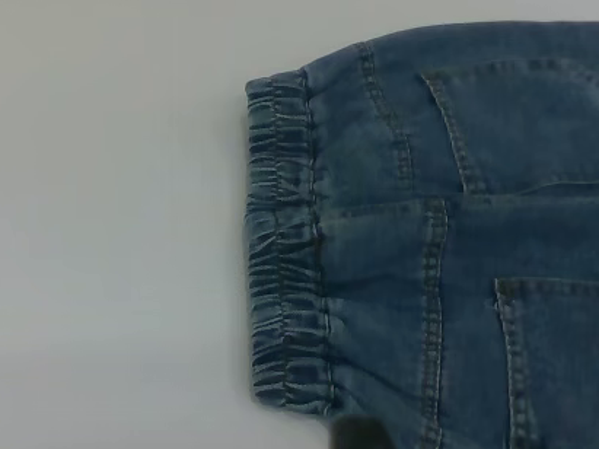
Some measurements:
Question: Give the depth of the spot at (x=590, y=388) relative to the camera.
(A) 10.7 cm (B) 48.9 cm (C) 22.9 cm
Answer: (B) 48.9 cm

Question: Relative to the camera, is the spot at (x=510, y=16) nearer than the spot at (x=163, y=327)?
(A) Yes (B) No
Answer: (B) No

Question: i need the depth for the spot at (x=286, y=185)
(A) 258.3 cm (B) 93.6 cm (C) 155.5 cm (D) 56.4 cm
Answer: (D) 56.4 cm

Question: From where the camera stands, is the spot at (x=16, y=63) or the spot at (x=283, y=207) closer?
(A) the spot at (x=283, y=207) (B) the spot at (x=16, y=63)
Answer: (A) the spot at (x=283, y=207)

Question: Where along the depth axis is the spot at (x=86, y=188), counting from the camera?
(A) 93.8 cm (B) 57.6 cm
Answer: (B) 57.6 cm

